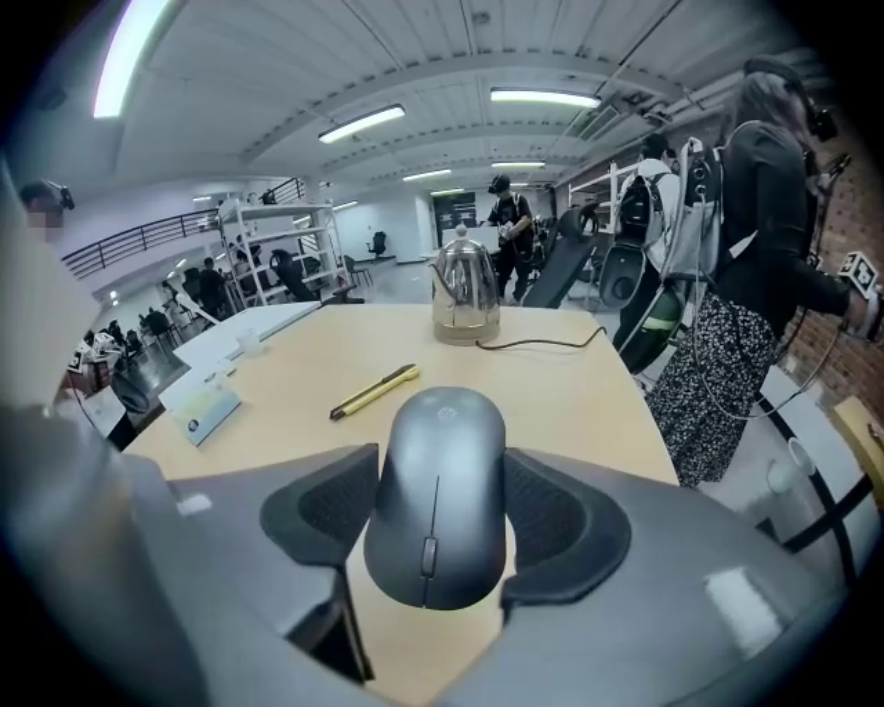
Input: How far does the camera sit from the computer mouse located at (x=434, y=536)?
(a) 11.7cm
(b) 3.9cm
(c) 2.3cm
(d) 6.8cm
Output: (d)
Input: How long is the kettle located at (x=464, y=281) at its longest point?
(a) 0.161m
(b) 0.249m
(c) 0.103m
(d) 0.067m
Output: (b)
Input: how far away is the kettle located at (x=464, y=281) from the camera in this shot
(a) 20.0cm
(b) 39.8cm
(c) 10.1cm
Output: (b)
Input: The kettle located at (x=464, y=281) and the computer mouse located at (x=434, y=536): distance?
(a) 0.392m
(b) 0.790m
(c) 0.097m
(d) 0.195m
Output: (a)
